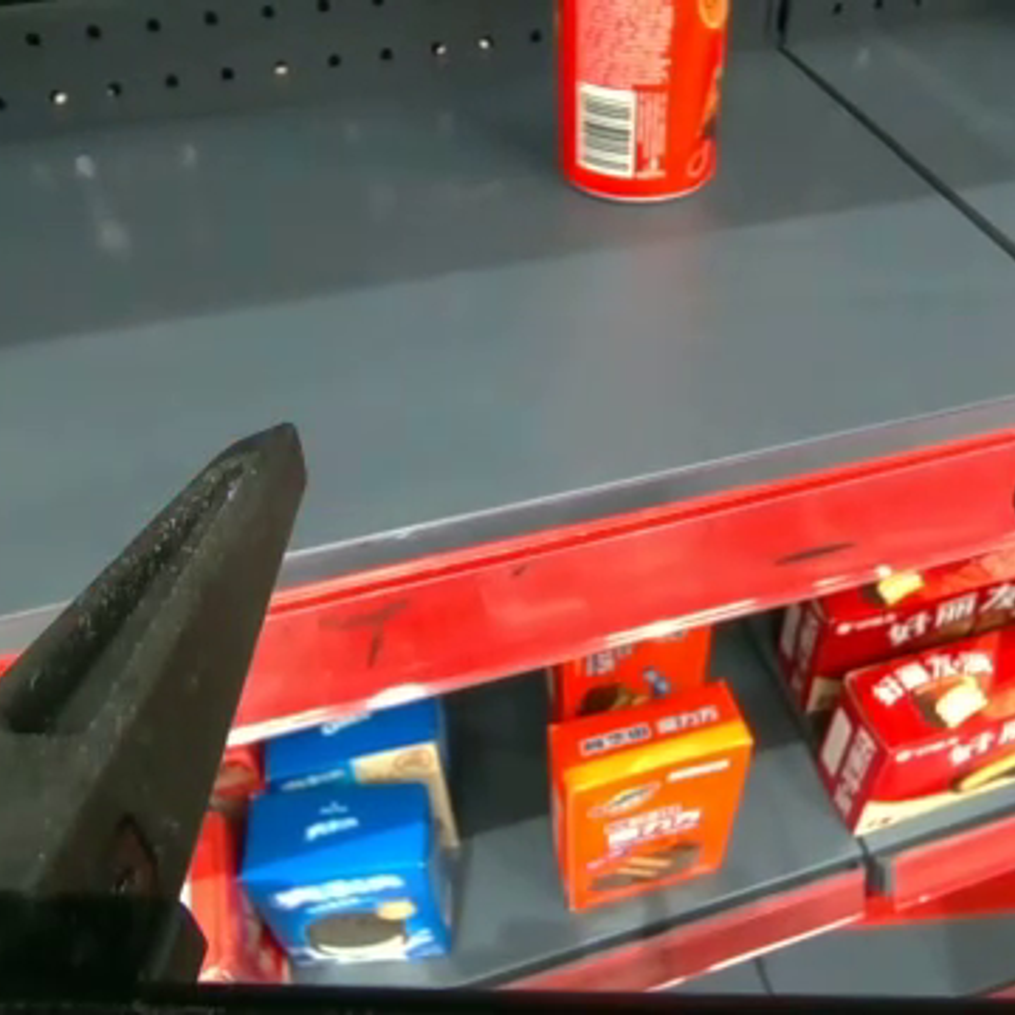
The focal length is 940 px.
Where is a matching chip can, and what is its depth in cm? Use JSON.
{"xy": [638, 91], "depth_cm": 34.4}
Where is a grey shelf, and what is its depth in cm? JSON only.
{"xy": [390, 336], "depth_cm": 32.1}
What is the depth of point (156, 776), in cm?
8.6
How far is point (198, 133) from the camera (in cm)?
42.3
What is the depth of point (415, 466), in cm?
27.8
